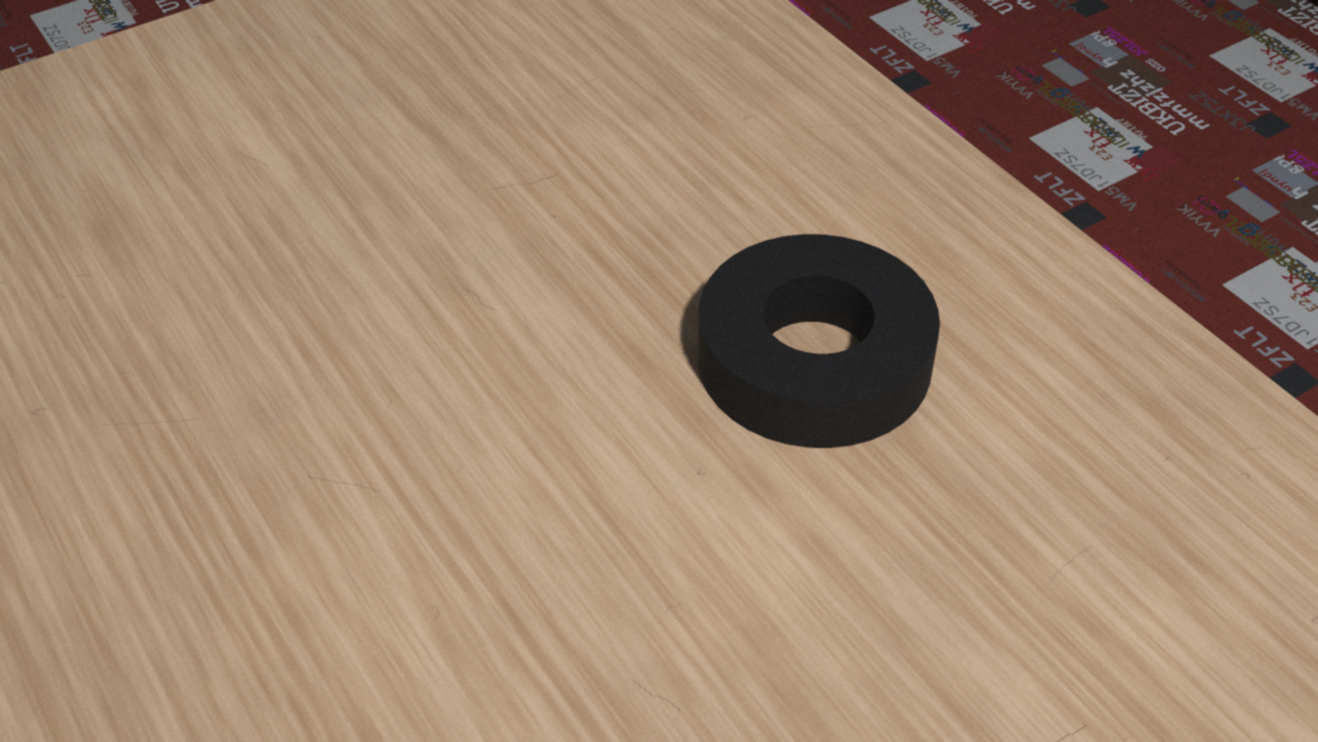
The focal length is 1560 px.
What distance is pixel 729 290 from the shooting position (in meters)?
0.455

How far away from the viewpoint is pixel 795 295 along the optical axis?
463 millimetres

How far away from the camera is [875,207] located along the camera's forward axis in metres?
0.509

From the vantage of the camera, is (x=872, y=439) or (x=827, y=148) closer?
(x=872, y=439)

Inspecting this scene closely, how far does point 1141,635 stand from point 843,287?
13.1 cm

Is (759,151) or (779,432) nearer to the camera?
(779,432)

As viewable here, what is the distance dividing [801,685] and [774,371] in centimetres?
9.1

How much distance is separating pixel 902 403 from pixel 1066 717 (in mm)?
99

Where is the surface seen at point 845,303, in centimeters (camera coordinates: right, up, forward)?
(5.5, 2.0, 46.3)

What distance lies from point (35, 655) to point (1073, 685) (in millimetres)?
259

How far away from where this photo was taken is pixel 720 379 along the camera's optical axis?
439 millimetres

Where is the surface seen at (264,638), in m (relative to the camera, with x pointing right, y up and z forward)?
(-0.100, -0.068, 0.395)

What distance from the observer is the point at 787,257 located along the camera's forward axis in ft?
1.524

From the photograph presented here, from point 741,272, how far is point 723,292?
1.0 cm

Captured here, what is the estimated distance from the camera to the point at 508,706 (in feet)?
1.250

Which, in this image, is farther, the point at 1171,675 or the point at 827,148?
the point at 827,148

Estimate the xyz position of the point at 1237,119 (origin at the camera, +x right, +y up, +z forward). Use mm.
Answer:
(590, 257, 1592)

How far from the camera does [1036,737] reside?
37.4cm

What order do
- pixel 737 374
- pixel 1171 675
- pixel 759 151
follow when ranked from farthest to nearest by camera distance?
pixel 759 151 > pixel 737 374 > pixel 1171 675

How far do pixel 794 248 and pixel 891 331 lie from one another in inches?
1.72

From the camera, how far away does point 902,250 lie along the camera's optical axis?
0.495 meters

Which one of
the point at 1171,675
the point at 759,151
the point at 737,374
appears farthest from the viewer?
the point at 759,151

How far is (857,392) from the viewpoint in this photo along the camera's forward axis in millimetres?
427
